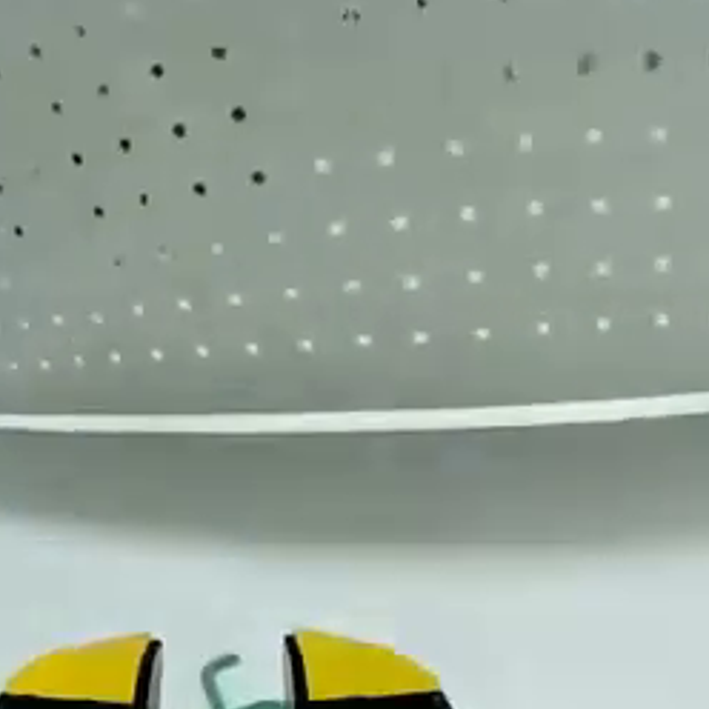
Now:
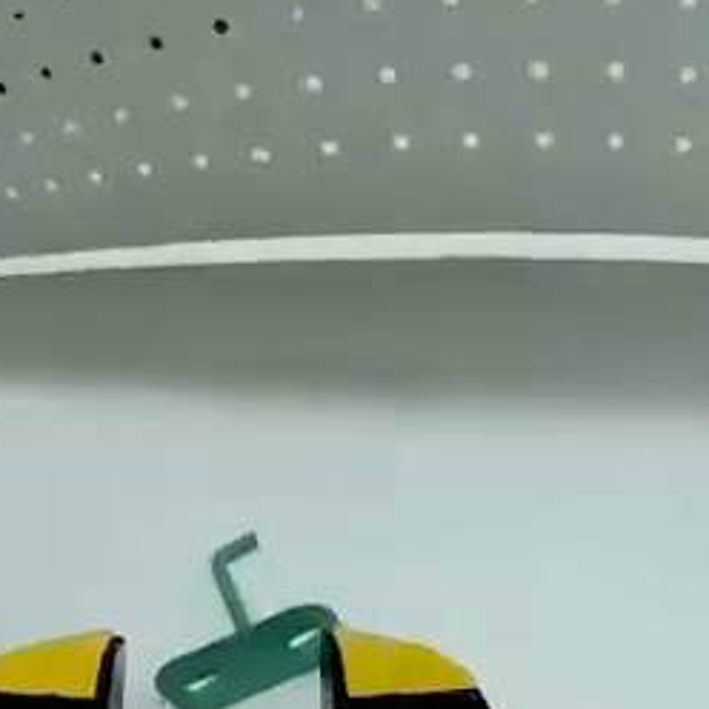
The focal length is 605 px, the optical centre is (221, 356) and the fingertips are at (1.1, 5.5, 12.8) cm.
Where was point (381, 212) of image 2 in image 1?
[383, 389]
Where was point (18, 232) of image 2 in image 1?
[50, 391]
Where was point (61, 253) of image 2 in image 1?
[90, 414]
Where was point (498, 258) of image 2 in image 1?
[490, 428]
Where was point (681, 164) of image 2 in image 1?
[658, 337]
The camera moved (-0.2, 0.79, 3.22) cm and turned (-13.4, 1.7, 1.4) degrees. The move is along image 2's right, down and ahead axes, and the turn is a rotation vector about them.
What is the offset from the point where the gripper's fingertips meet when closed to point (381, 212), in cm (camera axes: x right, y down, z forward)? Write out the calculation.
In image 1: (383, 389)
Lens distortion: too large to triangulate
Estimated depth ≈ 21.8 cm
Right of the camera ≈ 6.0 cm
Down from the camera ≈ -5.4 cm
Offset = (right, down, depth) - fingertips = (6.0, -5.4, 21.8) - (1.1, 5.5, 12.8) = (4.9, -10.9, 9.0) cm
Between the fingers? no
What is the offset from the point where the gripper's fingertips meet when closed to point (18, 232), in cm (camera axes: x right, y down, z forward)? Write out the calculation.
In image 1: (50, 391)
Lens distortion: too large to triangulate
Estimated depth ≈ 29.2 cm
Right of the camera ≈ -10.4 cm
Down from the camera ≈ -6.3 cm
Offset = (right, down, depth) - fingertips = (-10.4, -6.3, 29.2) - (1.1, 5.5, 12.8) = (-11.5, -11.8, 16.4) cm
Between the fingers? no
